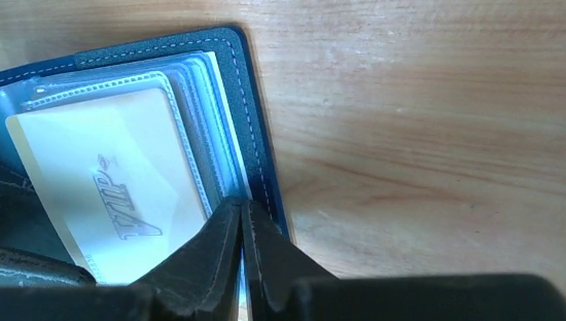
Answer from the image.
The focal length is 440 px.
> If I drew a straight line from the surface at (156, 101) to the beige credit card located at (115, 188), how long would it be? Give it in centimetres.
3.9
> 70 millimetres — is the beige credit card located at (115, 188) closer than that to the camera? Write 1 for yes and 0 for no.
0
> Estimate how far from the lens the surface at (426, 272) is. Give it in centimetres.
12.8
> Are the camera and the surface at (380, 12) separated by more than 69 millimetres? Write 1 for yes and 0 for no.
1
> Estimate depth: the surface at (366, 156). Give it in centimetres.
12.0
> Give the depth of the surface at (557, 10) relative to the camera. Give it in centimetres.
8.4
